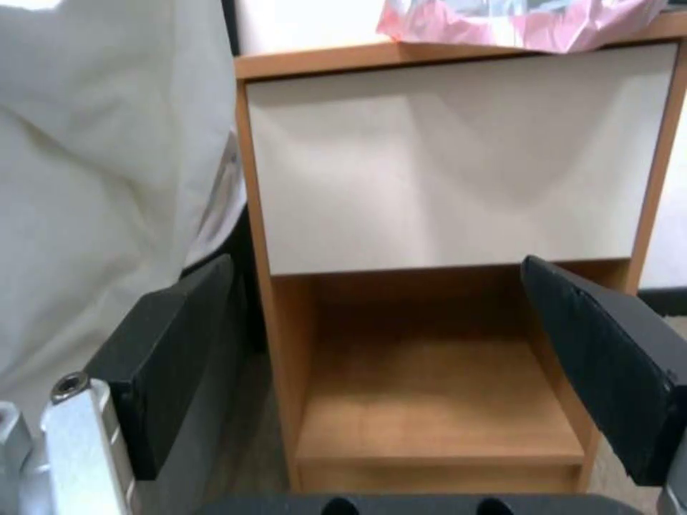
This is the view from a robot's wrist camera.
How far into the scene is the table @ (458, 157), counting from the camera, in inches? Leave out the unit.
12.5
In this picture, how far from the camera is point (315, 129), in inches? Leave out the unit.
12.7
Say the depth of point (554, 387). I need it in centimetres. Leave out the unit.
50.8
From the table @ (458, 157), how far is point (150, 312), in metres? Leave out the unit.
0.286
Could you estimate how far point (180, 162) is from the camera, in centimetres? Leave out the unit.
17.9
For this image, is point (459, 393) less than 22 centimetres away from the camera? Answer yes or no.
No
